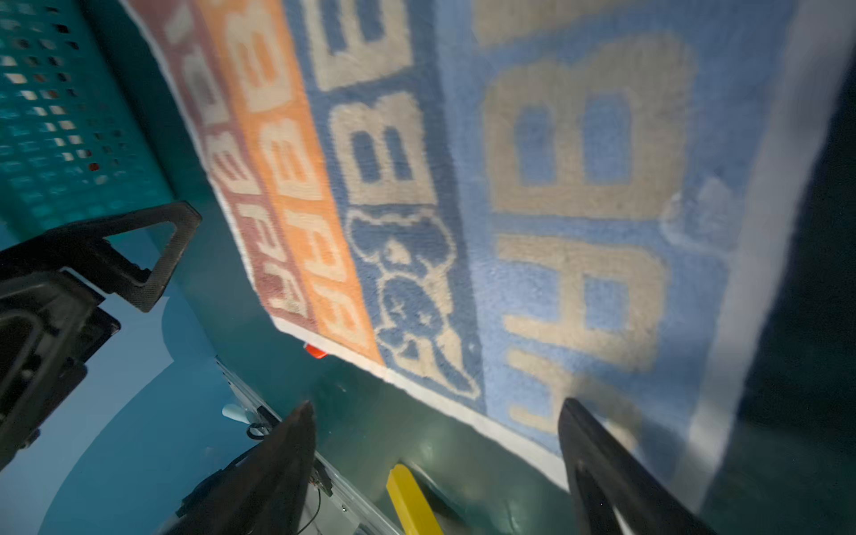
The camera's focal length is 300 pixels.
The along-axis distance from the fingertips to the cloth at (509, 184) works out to 1.8 cm.
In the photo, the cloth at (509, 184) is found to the right of the gripper.
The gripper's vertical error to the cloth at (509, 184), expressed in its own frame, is 6.6 cm up.
